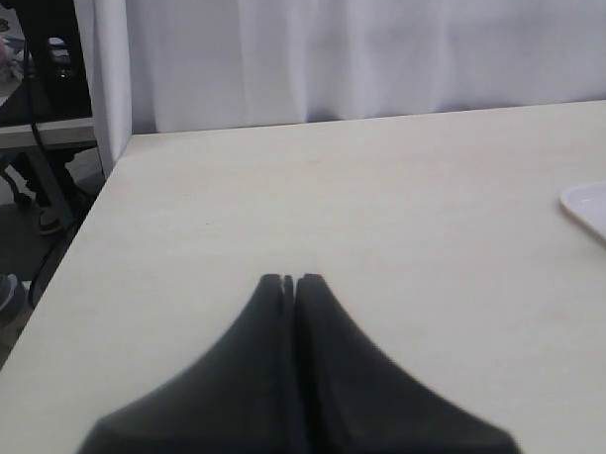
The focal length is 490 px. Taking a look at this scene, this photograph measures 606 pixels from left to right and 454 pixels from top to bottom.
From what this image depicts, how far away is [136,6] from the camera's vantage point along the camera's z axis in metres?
0.571

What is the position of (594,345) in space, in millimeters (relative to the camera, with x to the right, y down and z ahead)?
(199, 81, 343)

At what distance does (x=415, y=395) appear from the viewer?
70 mm

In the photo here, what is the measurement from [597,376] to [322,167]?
340mm

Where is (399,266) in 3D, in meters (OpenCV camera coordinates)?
(0.082, 0.034, 0.420)

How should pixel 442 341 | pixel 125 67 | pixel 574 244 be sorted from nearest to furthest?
pixel 442 341 < pixel 574 244 < pixel 125 67

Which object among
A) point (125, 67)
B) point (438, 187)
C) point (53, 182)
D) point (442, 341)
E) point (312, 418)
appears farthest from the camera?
point (53, 182)

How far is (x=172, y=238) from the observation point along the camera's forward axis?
1.549 feet

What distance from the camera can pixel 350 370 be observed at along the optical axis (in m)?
0.076

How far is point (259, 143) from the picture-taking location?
0.629 m

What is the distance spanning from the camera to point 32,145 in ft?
2.386

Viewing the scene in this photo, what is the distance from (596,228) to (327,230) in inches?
9.42

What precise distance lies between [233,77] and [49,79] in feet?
1.043

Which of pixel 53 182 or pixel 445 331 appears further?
pixel 53 182

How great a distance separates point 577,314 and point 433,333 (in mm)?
109

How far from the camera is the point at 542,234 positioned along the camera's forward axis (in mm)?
445

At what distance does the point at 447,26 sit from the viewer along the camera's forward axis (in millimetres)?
605

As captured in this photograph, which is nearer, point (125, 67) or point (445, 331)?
point (445, 331)

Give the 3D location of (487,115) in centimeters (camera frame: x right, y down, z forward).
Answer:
(25.0, -15.2, 66.0)

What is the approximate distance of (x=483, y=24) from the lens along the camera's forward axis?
60.6 centimetres

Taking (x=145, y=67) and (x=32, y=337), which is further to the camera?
(x=145, y=67)

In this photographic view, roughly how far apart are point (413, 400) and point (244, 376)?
0.078ft

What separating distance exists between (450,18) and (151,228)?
1.440 ft
